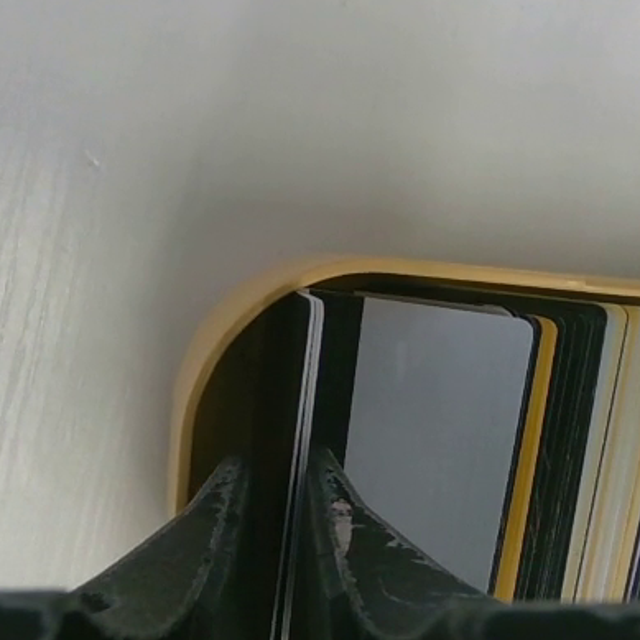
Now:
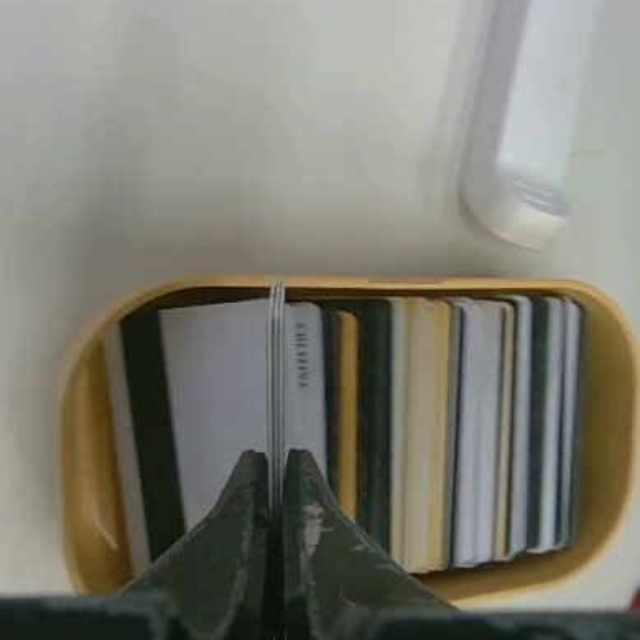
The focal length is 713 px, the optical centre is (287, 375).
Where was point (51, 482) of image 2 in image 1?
[162, 476]
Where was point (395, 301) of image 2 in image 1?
[610, 309]
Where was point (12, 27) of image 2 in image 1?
out of view
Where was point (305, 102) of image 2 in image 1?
[515, 39]
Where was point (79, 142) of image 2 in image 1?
[234, 71]
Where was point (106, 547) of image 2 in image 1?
hidden
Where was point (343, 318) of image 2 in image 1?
[542, 325]
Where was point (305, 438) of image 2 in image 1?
[475, 468]
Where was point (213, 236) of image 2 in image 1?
[381, 200]
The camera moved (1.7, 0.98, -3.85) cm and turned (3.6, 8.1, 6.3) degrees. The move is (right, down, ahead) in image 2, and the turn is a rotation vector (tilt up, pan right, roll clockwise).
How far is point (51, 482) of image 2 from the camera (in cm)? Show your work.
In image 1: (162, 476)
Lens distortion: small
With the camera's turn undone = (162, 476) rotated by (-3.6, -8.1, -6.3) degrees = (68, 546)
Disparity in y = 546 − 482 = 64 px
Pixels from centre = 546 − 375 = 171 px
Depth = (focal length × move down − pixels from centre × move ahead) / disparity = (713 × 0.98 − 171 × (-3.85)) / 64 = (698.74 − (-658.35)) / 64 = 1357.09 / 64 = 21.2 cm
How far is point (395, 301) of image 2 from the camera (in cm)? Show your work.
In image 1: (610, 309)
Lens distortion: small
With the camera's turn undone = (610, 309) rotated by (-3.6, -8.1, -6.3) degrees = (488, 328)
Disparity in x = 488 − 395 = 93 px
Pixels from centre = 488 − 287 = 201 px
Depth = (focal length × move right − pixels from centre × move ahead) / disparity = (713 × 1.7 − 201 × (-3.85)) / 93 = (1212.1 − (-773.85)) / 93 = 1985.95 / 93 = 21.4 cm
